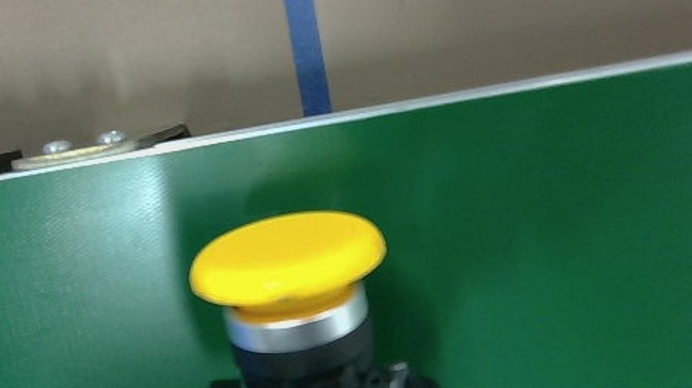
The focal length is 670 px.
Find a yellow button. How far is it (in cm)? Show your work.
Location: (294, 265)
Opposite edges: (190, 278), (383, 254)
Size in pixels = √((383 - 190)² + (278 - 254)²) = 194 px
Actual size ≈ 4.2 cm
Distance = focal length × actual size / size in pixels = 670 × 4.2 / 194 = 14.5 cm
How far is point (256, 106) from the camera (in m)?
0.23
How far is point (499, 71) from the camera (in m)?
0.23
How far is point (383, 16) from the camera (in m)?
0.23
